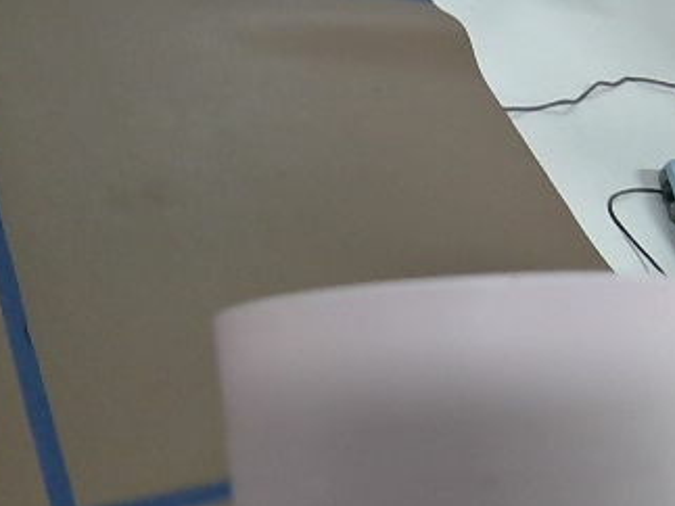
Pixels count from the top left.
[request] does the point at (x=95, y=241) exceed 30cm in distance from the camera
Return JSON.
[reply] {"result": true}
[request] How far apart are the point at (x=260, y=369) and the point at (x=623, y=185) in real space, point to point? Report lengths in cm. Return JSON.
[reply] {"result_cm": 89.6}
[request] dist the point at (x=95, y=241) to the point at (x=283, y=44)? Report lengths in cm. Return JSON.
[reply] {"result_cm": 24.5}
[request] Which one is more in the foreground, the point at (x=623, y=185) or the point at (x=260, y=369)? Return JSON.
[reply] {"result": "point at (x=260, y=369)"}
[request] What distance is the point at (x=506, y=404) from the camera at? Report lengths in cm. Return JSON.
[reply] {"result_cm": 11.6}
[request] How far does the point at (x=546, y=67) sit from the point at (x=506, y=404)? Report lengths in cm. Return JSON.
[reply] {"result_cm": 99.4}
[request] I'm trying to tell which is farther from the camera, the point at (x=283, y=44) or the point at (x=291, y=498). Return JSON.
[reply] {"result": "point at (x=283, y=44)"}
[request] How far does the camera sit from the point at (x=546, y=67)? Report lengths in cm. Return JSON.
[reply] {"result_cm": 106.1}
